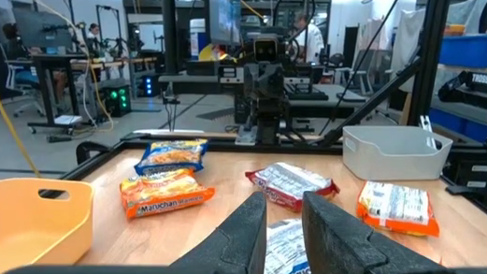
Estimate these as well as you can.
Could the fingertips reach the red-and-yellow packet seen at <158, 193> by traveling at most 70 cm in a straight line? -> Yes
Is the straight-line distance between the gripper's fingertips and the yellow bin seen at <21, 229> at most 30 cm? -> No
